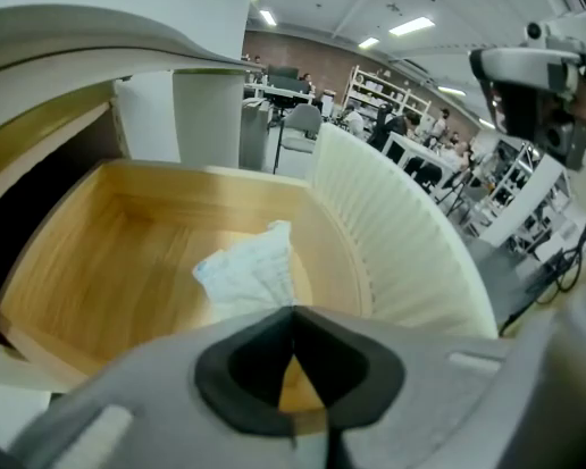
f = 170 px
1. Now find how far the point at (367, 99) is from the paper @ (249, 269).
(1) 23.720 meters
(2) 12.022 meters
(3) 6.093 meters
3
2. depth of the paper @ (249, 269)
(1) 0.075 meters
(2) 0.124 meters
2
3. If I'm looking through this camera, how far away is the point at (229, 123)?
(1) 1.262 meters
(2) 0.577 meters
2
4. Is the point at (206, 190) at less than 0.4 meters from the camera?
(1) Yes
(2) No
1
5. Which one's further back, the point at (219, 206) or the point at (239, 81)?
(1) the point at (219, 206)
(2) the point at (239, 81)
2
6. If I'm looking through this camera, how far away is the point at (323, 91)?
(1) 6.861 meters
(2) 3.974 meters
2
7. From where the camera stands, is the point at (224, 80) or the point at (367, 99) closer?
(1) the point at (367, 99)
(2) the point at (224, 80)
2
